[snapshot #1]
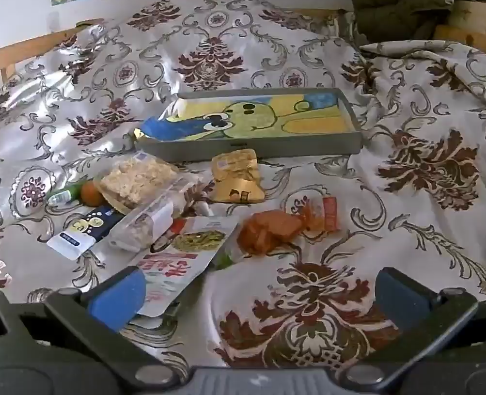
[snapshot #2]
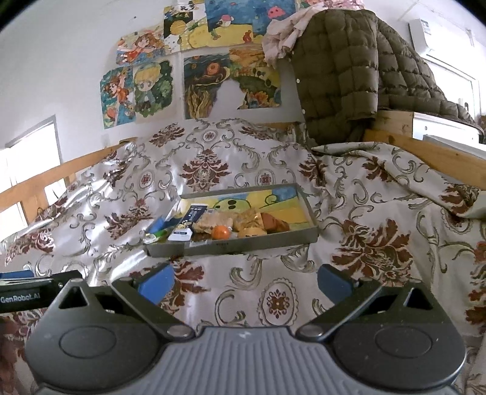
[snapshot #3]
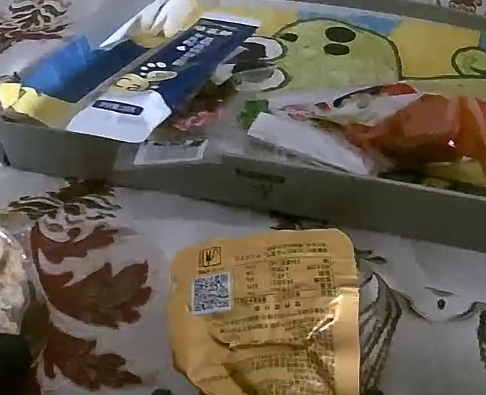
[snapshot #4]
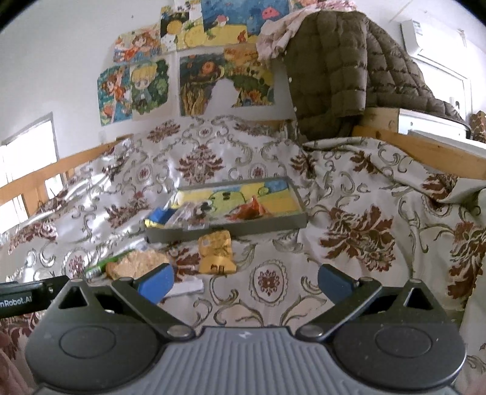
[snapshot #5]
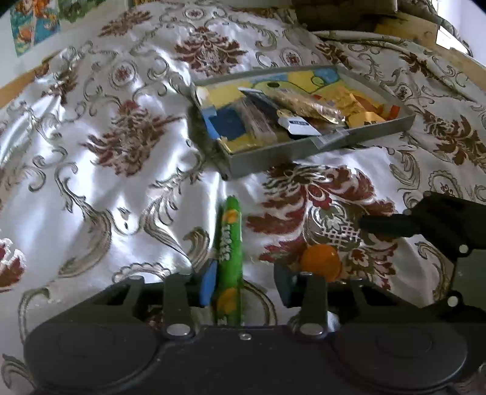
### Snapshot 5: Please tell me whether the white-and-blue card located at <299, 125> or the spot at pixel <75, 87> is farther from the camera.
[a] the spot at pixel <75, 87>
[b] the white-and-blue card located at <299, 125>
a

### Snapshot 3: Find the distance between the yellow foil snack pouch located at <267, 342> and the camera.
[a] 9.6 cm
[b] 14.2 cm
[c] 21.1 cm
b

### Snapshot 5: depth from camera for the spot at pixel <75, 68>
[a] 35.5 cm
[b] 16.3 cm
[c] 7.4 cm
a

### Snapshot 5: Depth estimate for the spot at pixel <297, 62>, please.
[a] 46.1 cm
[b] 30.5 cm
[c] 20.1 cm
a

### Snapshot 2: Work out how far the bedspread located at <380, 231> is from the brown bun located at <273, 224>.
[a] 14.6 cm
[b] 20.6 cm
b

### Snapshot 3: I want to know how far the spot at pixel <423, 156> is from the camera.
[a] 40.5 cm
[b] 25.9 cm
b

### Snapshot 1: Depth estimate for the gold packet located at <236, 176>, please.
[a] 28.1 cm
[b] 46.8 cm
b

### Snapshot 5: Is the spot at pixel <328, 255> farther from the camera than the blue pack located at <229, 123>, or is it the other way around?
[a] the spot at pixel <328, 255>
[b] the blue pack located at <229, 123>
b

